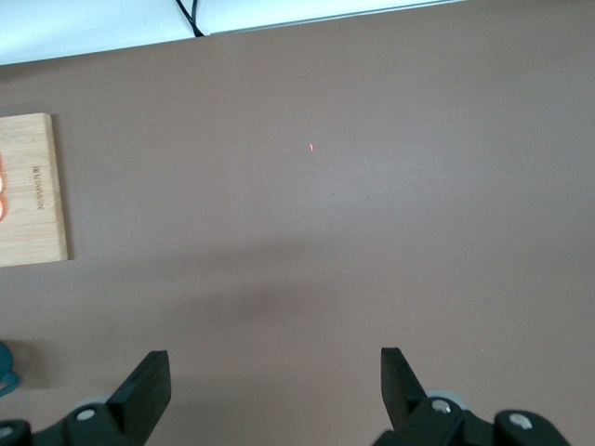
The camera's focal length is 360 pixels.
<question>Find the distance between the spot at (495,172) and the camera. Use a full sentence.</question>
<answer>From the lens, the spot at (495,172) is about 21.4 inches away.</answer>
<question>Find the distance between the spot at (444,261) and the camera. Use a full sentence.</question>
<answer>From the lens, the spot at (444,261) is about 21.9 inches away.</answer>
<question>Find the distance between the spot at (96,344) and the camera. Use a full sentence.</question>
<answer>From the lens, the spot at (96,344) is about 23.3 inches away.</answer>
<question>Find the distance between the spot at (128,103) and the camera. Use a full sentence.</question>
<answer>From the lens, the spot at (128,103) is about 22.4 inches away.</answer>
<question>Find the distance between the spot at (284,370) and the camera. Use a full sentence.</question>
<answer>From the lens, the spot at (284,370) is about 22.7 inches away.</answer>
